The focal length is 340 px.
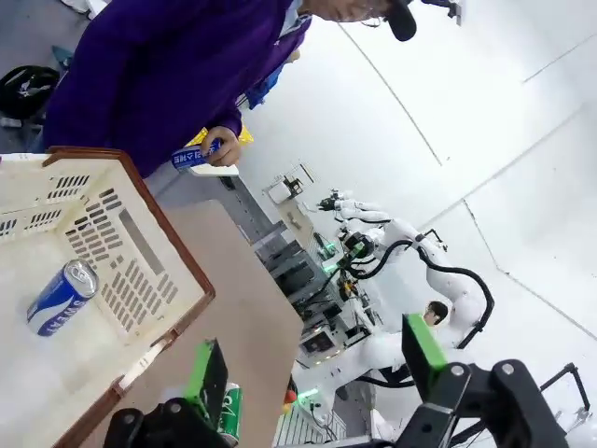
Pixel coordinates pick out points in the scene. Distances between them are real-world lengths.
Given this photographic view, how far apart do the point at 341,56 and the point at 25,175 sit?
146.55 inches

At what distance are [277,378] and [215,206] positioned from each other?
570 millimetres

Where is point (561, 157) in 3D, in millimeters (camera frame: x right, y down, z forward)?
(3374, -938, 3257)

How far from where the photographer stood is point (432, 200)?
373.4 cm

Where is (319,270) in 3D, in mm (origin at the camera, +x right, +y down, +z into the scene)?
(175, 261, 2280)

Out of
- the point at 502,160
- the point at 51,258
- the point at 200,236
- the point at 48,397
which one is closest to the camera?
the point at 48,397

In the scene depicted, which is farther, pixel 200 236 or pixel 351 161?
pixel 351 161

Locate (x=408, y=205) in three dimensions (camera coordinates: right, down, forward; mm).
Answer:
(1331, -300, 3784)

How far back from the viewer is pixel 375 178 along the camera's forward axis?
12.239 ft

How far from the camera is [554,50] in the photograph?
2782 mm

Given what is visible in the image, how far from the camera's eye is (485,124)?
3.386 meters

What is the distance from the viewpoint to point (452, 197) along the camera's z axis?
3.694 metres

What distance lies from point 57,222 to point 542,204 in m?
4.689

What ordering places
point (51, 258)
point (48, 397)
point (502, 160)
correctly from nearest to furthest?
1. point (48, 397)
2. point (51, 258)
3. point (502, 160)

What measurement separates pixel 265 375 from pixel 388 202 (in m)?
3.305

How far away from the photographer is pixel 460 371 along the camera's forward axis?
0.096 m

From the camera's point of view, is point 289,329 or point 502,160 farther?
point 502,160

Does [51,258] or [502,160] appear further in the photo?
[502,160]

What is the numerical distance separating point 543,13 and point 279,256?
13.881 ft

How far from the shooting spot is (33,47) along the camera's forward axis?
1203mm

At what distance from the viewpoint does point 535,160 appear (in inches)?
132.97

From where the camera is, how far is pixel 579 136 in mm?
3106

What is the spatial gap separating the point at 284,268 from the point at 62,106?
2115 mm
